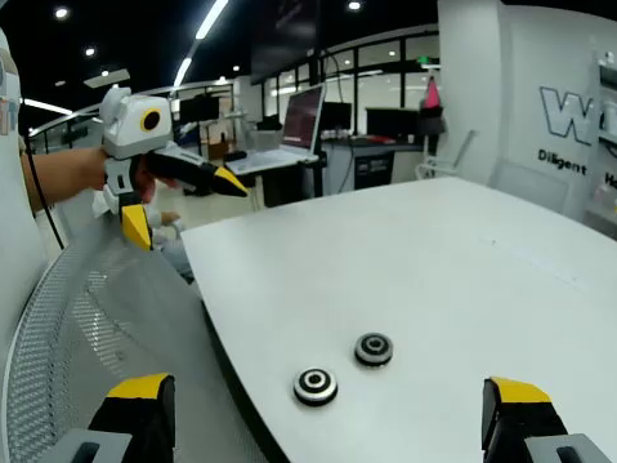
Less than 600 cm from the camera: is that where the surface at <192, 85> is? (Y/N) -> Y
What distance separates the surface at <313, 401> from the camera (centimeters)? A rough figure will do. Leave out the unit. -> 22
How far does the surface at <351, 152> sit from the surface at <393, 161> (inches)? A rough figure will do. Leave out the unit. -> 18
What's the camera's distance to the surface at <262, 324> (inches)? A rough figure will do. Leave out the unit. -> 13
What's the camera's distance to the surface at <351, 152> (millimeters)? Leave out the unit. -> 1987
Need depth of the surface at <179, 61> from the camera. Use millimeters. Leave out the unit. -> 3243
